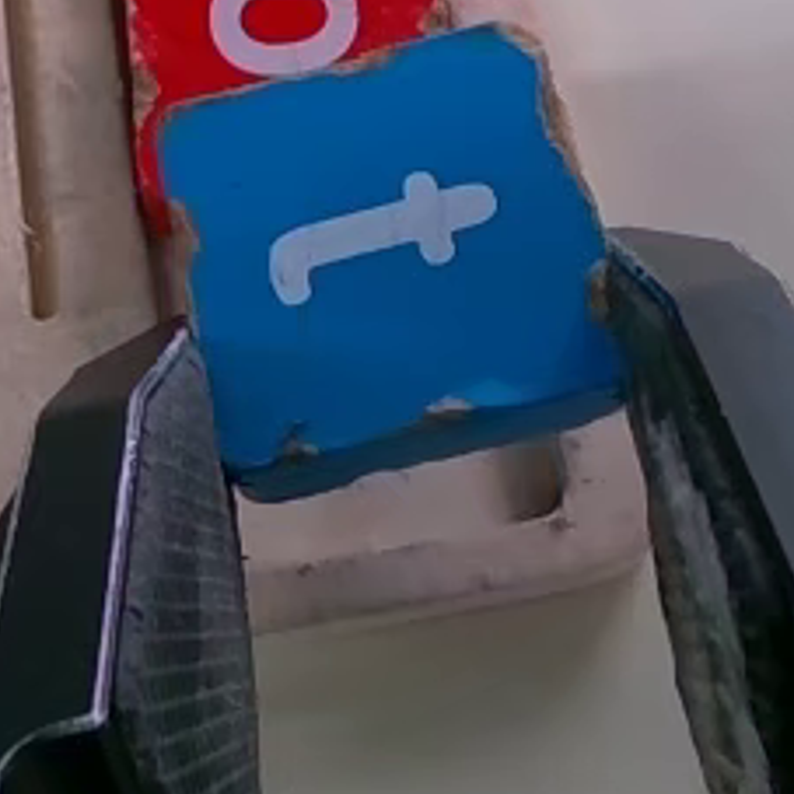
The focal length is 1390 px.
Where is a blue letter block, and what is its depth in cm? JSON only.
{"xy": [386, 215], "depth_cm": 10.1}
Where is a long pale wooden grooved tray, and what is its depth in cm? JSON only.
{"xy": [61, 285], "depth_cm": 12.5}
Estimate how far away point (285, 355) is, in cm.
9.8
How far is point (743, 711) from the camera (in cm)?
6.7
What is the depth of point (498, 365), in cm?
9.6
